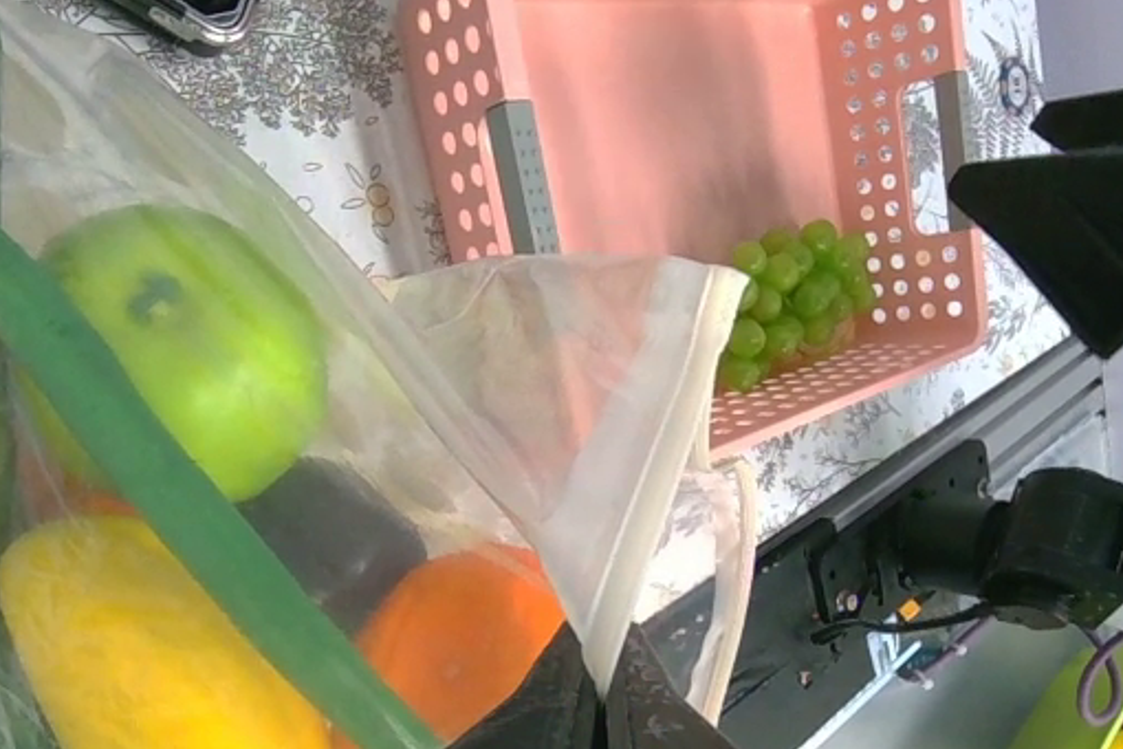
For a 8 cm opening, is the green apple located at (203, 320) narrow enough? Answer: yes
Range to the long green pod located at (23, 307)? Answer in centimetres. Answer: roughly 22.3 cm
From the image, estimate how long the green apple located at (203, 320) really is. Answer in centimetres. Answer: roughly 7.3 cm
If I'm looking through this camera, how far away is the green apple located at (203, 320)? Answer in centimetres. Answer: roughly 23.0 cm
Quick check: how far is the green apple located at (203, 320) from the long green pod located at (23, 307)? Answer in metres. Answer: roughly 0.041 m
